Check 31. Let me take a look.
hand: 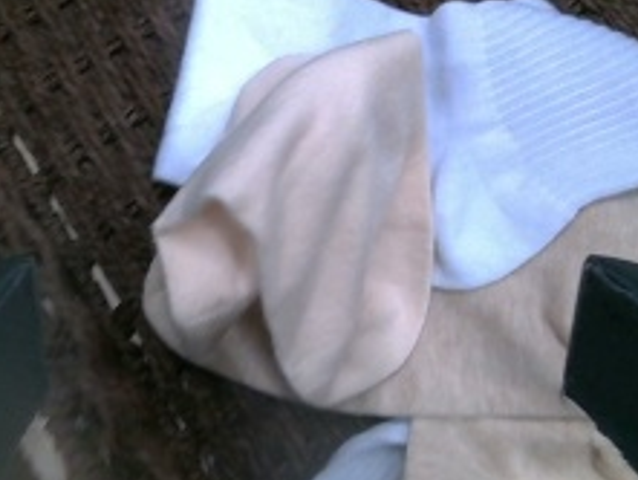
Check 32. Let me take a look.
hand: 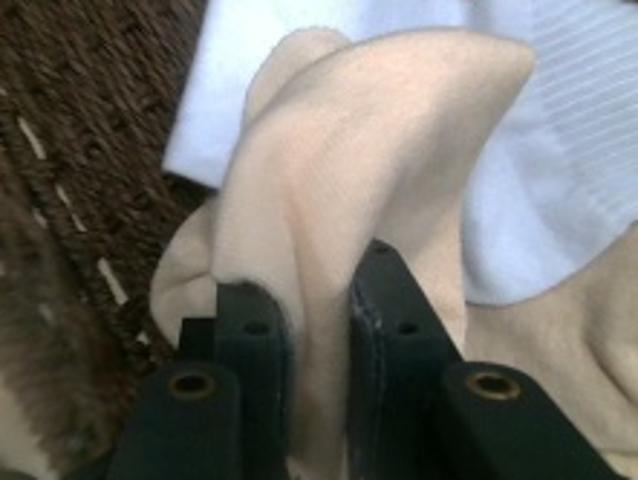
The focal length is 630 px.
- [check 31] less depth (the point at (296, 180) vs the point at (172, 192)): the point at (296, 180)
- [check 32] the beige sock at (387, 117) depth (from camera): 0.101 meters
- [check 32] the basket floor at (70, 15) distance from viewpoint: 0.194 meters
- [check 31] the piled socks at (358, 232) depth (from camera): 0.158 meters
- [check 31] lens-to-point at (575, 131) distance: 0.189 meters
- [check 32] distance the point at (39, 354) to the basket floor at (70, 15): 0.115 meters
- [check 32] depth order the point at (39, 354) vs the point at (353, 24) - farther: the point at (353, 24)
